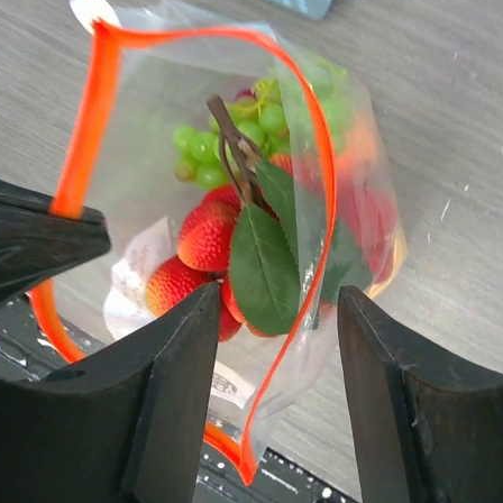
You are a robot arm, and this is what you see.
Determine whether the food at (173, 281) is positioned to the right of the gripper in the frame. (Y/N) N
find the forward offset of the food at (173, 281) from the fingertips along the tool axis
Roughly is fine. Estimated 0.05 metres.
